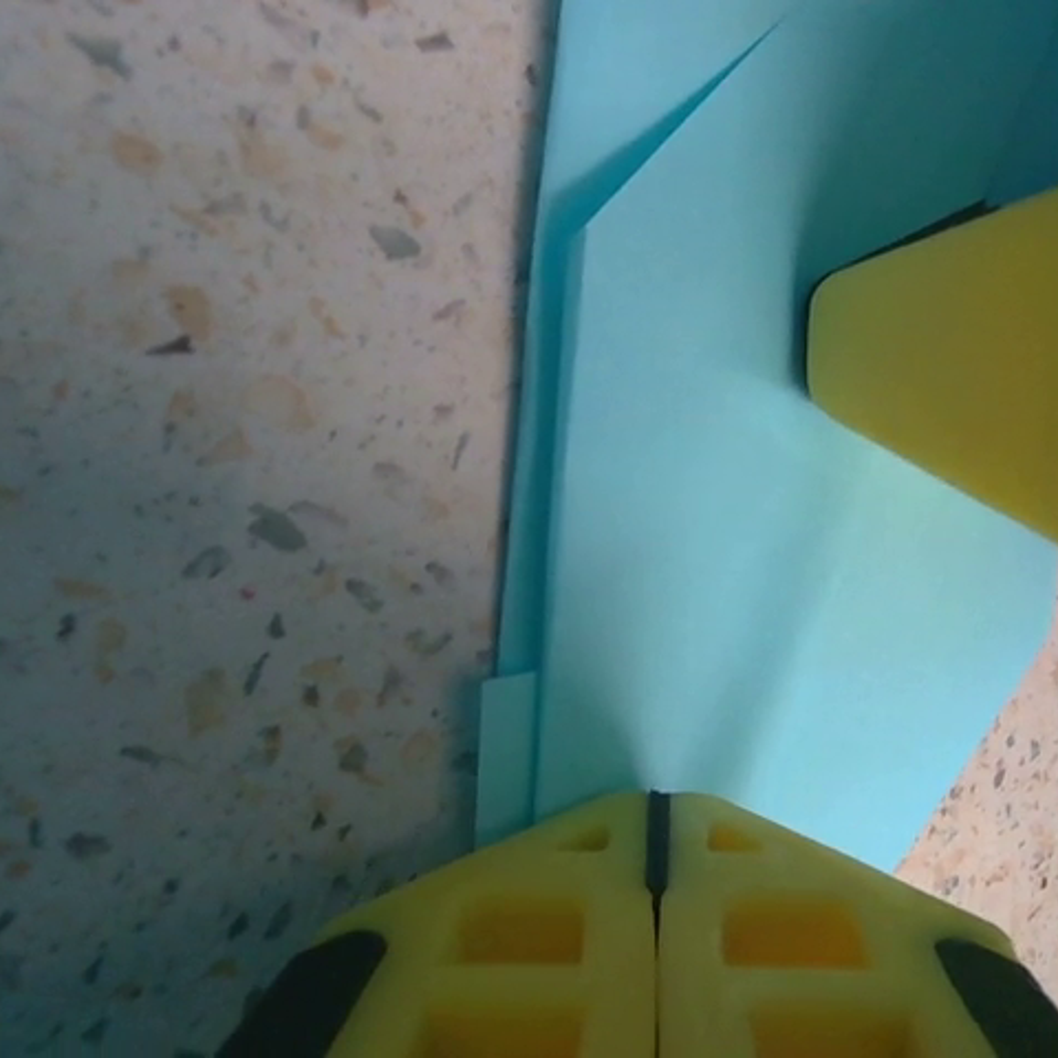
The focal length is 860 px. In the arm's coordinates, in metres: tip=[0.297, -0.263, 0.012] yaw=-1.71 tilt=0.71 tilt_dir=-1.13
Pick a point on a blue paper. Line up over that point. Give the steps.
Blue paper: pixel (761, 616)
Going straight down, the gripper lands at: (639, 831)
Error right in the image ~ 0.017 m
Error up in the image ~ 0.023 m
Image right, in the arm's axes = (cos(yaw), sin(yaw)) = (cos(-1.71), sin(-1.71)) = (-0.139, -0.990)
Image up, in the arm's axes = (-sin(yaw), cos(yaw)) = (0.990, -0.139)
Move = error right * image right + error up * image up = 0.017 * (-0.139, -0.990) + 0.023 * (0.990, -0.139) = (0.020, -0.020) m
Target = tip + move = (0.297, -0.263) + (0.020, -0.020) = (0.317, -0.283) m
Length of the move = sqrt(0.020**2 + (-0.020)**2) = 0.028 m
Lined up to begin with (within 0.02 m)? 0.028 >= 0.02, so no
